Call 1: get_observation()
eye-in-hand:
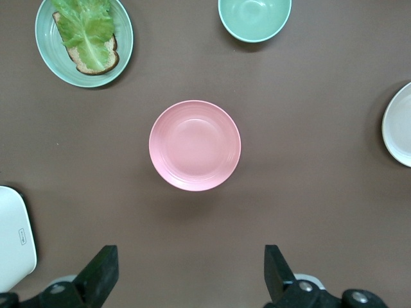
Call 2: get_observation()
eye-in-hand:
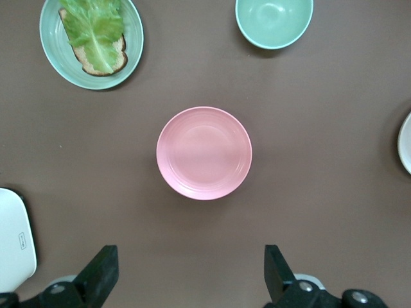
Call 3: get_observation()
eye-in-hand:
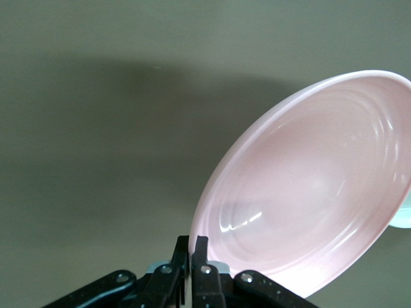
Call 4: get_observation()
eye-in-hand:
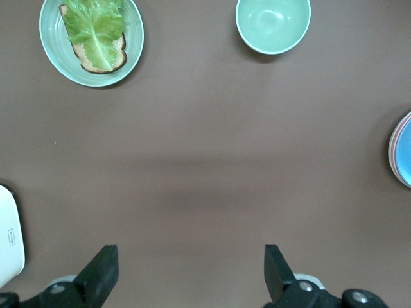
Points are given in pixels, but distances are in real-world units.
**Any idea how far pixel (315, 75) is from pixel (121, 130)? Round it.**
About 42 centimetres

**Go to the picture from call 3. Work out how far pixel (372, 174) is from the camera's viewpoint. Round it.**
About 19 centimetres

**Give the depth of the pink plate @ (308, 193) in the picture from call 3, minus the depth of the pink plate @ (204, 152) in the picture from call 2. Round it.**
-35 centimetres

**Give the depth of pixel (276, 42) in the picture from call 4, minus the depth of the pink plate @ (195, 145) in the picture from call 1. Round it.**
-8 centimetres

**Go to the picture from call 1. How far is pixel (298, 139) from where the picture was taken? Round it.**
About 55 centimetres

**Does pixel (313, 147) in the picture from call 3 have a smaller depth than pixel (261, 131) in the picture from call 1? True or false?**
True

